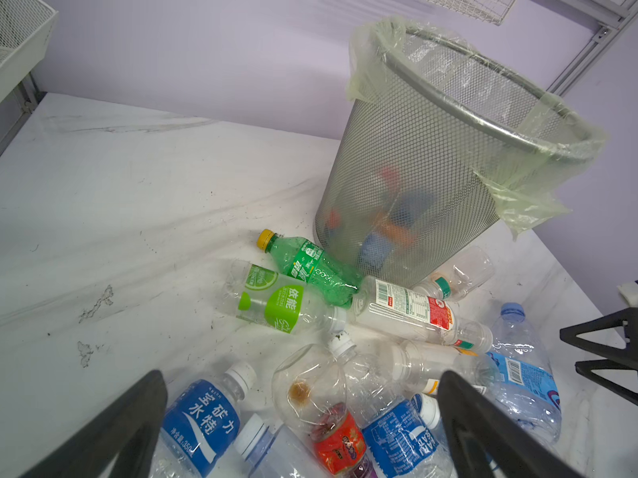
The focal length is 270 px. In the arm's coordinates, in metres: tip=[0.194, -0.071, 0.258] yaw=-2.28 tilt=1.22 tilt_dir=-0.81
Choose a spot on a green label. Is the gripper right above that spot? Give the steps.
Green label: at (283, 306)
Where the gripper would land: (233, 460)
Error right in the image ≈ 0.031 m
Error up in the image ≈ 0.133 m
Image right, in the arm's axes = (cos(yaw), sin(yaw)) = (cos(-2.28), sin(-2.28)) = (-0.651, -0.759)
Image up, in the arm's axes = (-sin(yaw), cos(yaw)) = (0.759, -0.651)
Move = error right × image right + error up × image up = 0.031 × (-0.651, -0.759) + 0.133 × (0.759, -0.651) = (0.081, -0.110) m
New position = tip + move = (0.194, -0.071) + (0.081, -0.110) = (0.275, -0.181) m
Distance to move = √(0.081² + (-0.110)²) = 0.137 m
Lined up (within 0.02 m)? 0.137 ≥ 0.02, so no
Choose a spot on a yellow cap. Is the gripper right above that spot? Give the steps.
Yellow cap: at (267, 234)
Where the gripper would land: (233, 460)
Error right in the image ≈ 0.004 m
Error up in the image ≈ 0.244 m
Image right, in the arm's axes = (cos(yaw), sin(yaw)) = (cos(-2.28), sin(-2.28)) = (-0.651, -0.759)
Image up, in the arm's axes = (-sin(yaw), cos(yaw)) = (0.759, -0.651)
Move = error right × image right + error up × image up = 0.004 × (-0.651, -0.759) + 0.244 × (0.759, -0.651) = (0.183, -0.162) m
New position = tip + move = (0.194, -0.071) + (0.183, -0.162) = (0.377, -0.233) m
Distance to move = √(0.183² + (-0.162)²) = 0.244 m
Lined up (within 0.02 m)? 0.244 ≥ 0.02, so no
